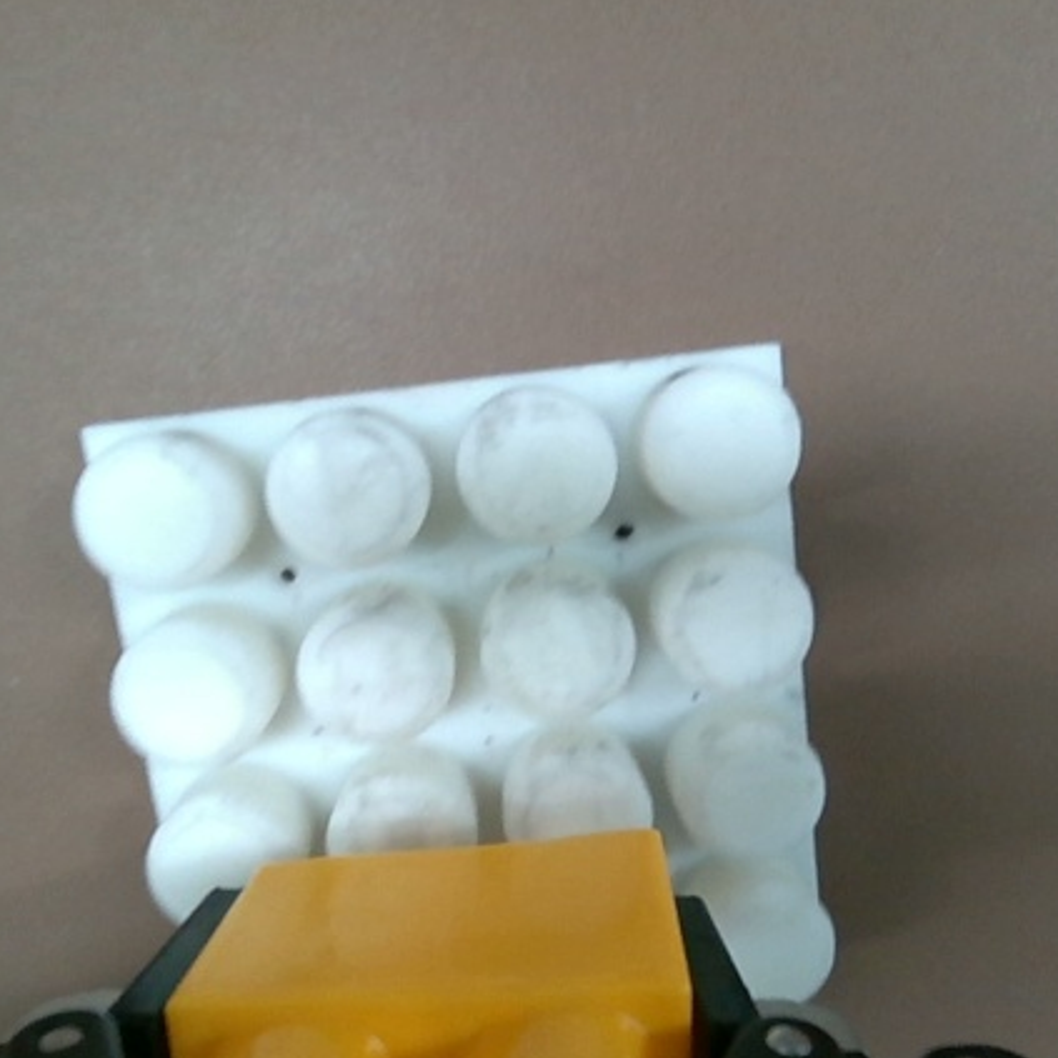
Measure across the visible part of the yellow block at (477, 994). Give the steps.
Actual span ~ 6.3 cm
Edges: (173, 994), (691, 994)
Apparent span = 691 - 173 = 518 px
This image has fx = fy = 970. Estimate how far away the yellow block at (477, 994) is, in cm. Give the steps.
Distance = focal length * actual span / apparent span = 970 * 6.3 / 518 = 11.8 cm
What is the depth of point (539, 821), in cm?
16.8
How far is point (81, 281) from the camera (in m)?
0.17
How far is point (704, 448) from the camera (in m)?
0.16
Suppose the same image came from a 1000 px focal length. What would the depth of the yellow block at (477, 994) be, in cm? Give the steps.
Distance = focal length * actual span / apparent span = 1000 * 6.3 / 518 = 12.2 cm
